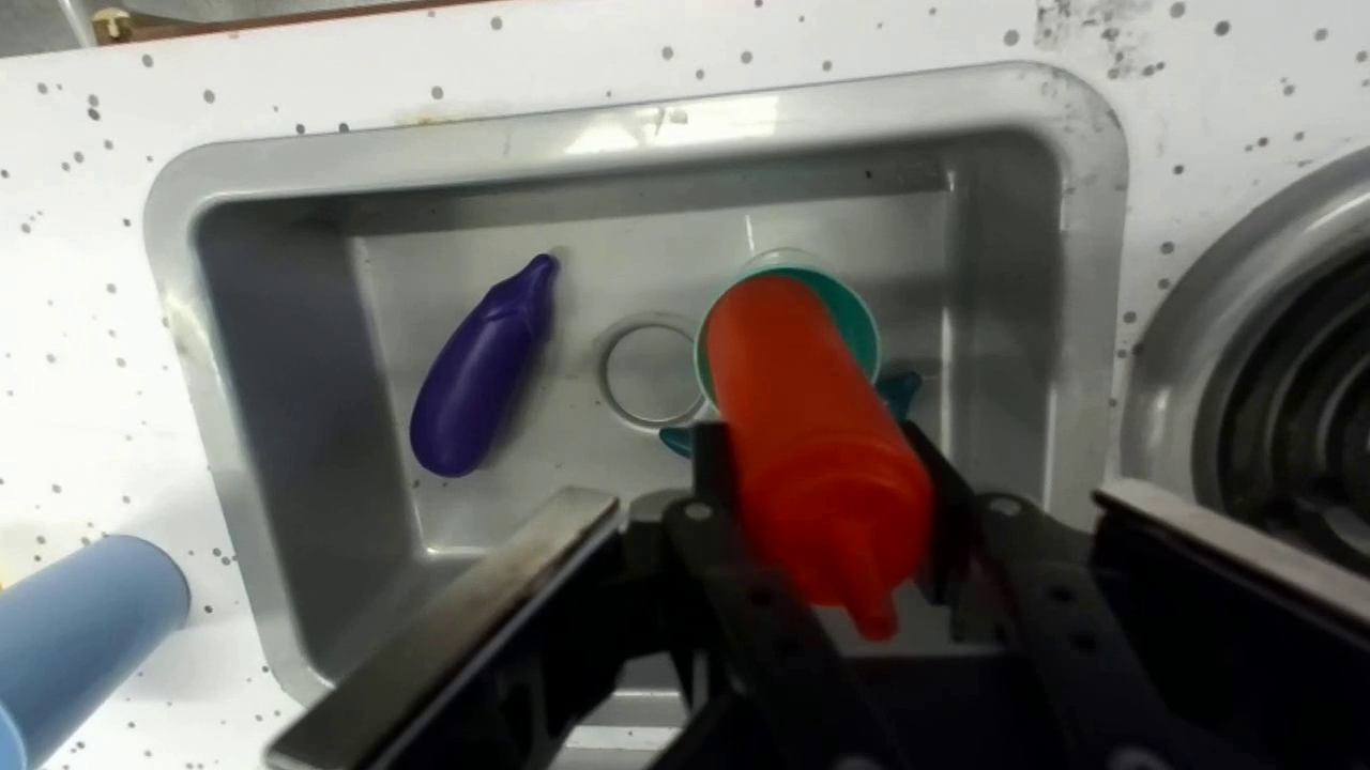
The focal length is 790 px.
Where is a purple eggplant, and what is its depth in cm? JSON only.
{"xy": [481, 369], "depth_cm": 27.6}
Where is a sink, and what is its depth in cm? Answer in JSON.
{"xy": [642, 132], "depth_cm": 19.1}
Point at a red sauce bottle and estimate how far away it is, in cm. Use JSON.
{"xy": [818, 417], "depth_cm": 14.4}
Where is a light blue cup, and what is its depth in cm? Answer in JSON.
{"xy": [86, 642], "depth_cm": 22.3}
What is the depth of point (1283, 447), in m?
0.183
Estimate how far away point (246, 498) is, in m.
0.243
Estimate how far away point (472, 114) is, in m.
0.198
